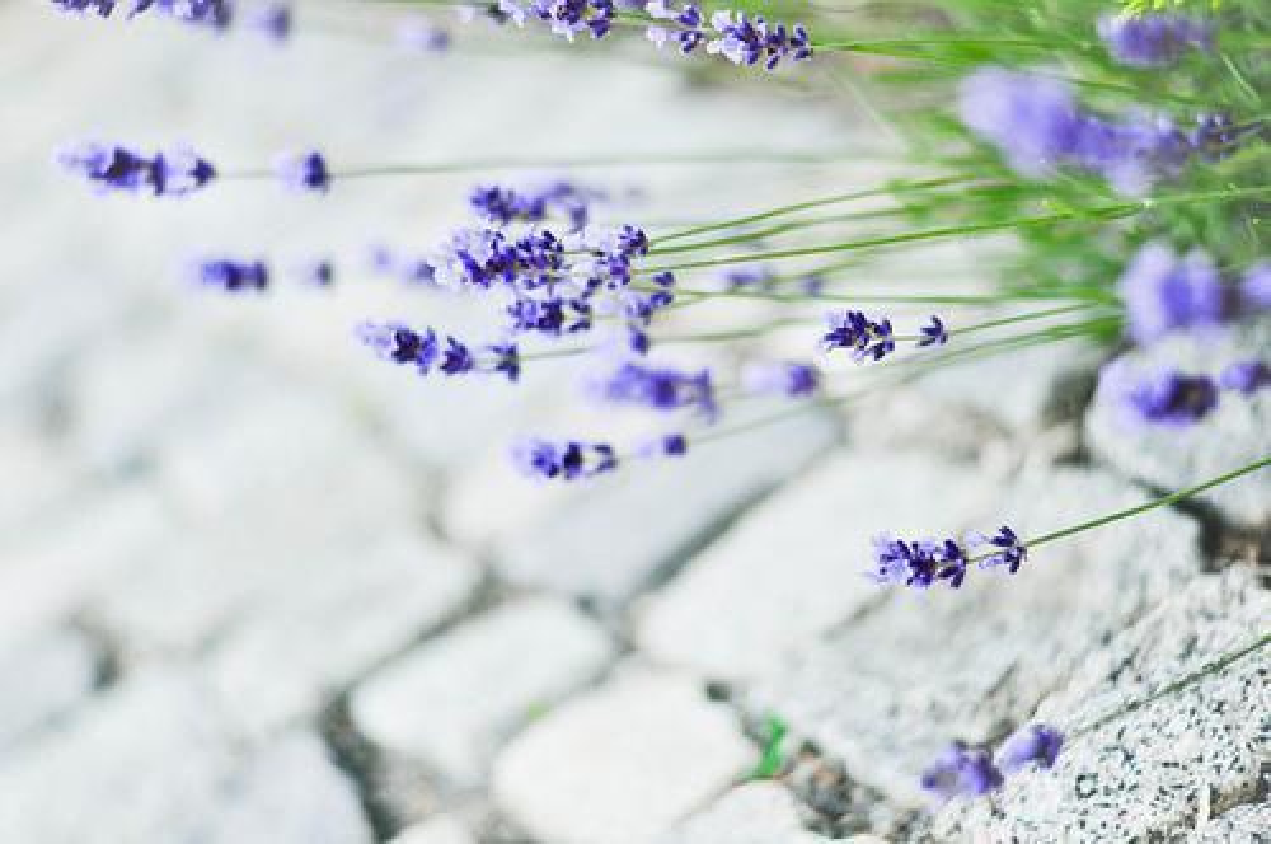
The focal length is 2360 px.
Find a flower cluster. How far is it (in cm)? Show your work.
Location: (1071, 133)
Edge pixels: (959, 100), (1185, 163)
Span in the image = √((1185 − 959)² + (163 − 100)²) = 235 px
Real span ≈ 5.2 cm
Distance from the camera = focal length × real span ÷ span in the image = 2360 × 5.2 ÷ 235 = 52.2 cm
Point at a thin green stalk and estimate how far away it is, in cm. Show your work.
Location: (814, 204)
Edge pixels: (652, 242), (972, 176)
Span in the image = √((972 − 652)² + (242 − 176)²) = 327 px
Real span ≈ 7.9 cm
Distance from the camera = focal length × real span ÷ span in the image = 2360 × 7.9 ÷ 327 = 57.0 cm
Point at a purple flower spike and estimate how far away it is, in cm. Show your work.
Location: (138, 169)
Edge pixels: (59, 161), (214, 176)
Span in the image = √((214 − 59)² + (176 − 161)²) = 156 px
Real span ≈ 4.1 cm
Distance from the camera = focal length × real span ÷ span in the image = 2360 × 4.1 ÷ 156 = 62.0 cm
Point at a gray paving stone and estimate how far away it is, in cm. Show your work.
Location: (985, 634)
Edge pixels: (817, 741), (1183, 517)
Span in the image = √((1183 − 817)² + (741 − 517)²) = 429 px
Real span ≈ 11.1 cm
Distance from the camera = focal length × real span ÷ span in the image = 2360 × 11.1 ÷ 429 = 61.1 cm
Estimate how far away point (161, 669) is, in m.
0.74
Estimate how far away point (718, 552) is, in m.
0.71
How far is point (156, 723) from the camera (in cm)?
71.5
